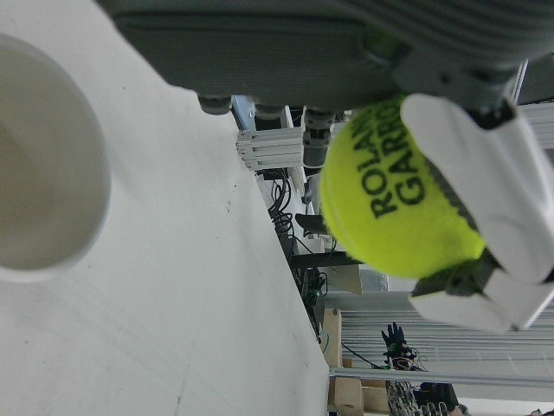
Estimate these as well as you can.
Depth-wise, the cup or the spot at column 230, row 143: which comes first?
The cup is closest.

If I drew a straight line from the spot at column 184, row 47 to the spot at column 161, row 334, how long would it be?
About 38.3 cm apart.

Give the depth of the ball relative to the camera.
Roughly 12.4 cm.

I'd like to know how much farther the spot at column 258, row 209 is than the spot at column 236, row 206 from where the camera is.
11.0 cm, approximately.

